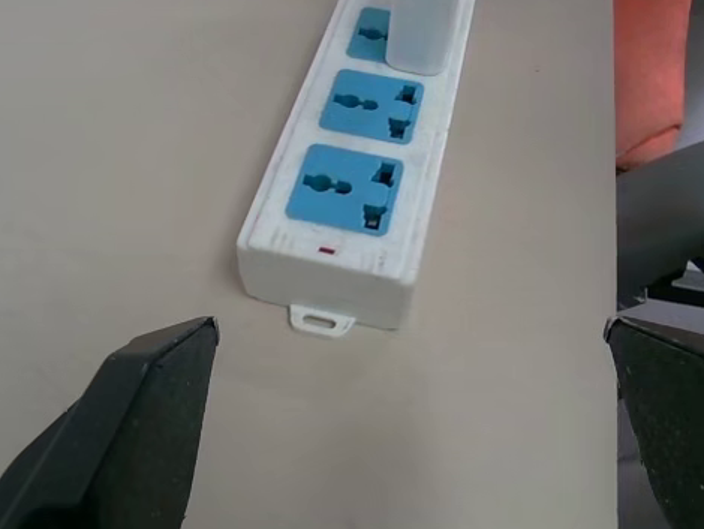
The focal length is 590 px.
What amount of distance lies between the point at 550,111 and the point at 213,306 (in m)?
0.17

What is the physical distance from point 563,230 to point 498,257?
3.0cm

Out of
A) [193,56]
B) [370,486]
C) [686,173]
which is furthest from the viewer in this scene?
[686,173]

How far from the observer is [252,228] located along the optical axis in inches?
7.17

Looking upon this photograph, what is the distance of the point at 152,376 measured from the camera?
0.241 ft

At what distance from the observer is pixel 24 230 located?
0.22 metres

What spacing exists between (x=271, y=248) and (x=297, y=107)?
62 millimetres

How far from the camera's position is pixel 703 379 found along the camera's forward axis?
74mm

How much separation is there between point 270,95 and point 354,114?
6.4 cm

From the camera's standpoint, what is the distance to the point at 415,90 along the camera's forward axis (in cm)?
21.7

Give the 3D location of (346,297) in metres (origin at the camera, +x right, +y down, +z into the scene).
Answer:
(-0.002, 0.011, 0.188)

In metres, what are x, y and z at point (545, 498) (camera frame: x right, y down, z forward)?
(0.057, 0.069, 0.170)

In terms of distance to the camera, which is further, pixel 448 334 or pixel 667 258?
pixel 667 258

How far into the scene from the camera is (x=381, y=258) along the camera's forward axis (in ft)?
0.58

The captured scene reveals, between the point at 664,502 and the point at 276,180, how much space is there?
0.14m

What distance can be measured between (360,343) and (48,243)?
0.389 feet

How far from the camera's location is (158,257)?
0.21 metres

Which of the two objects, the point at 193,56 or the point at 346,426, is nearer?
the point at 346,426

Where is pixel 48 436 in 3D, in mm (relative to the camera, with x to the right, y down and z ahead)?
(-34, 20, 66)

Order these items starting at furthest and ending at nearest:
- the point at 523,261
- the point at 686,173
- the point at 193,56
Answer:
the point at 686,173 → the point at 193,56 → the point at 523,261

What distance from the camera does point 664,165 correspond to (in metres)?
0.44

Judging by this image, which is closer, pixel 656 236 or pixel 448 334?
pixel 448 334

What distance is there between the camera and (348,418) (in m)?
0.18
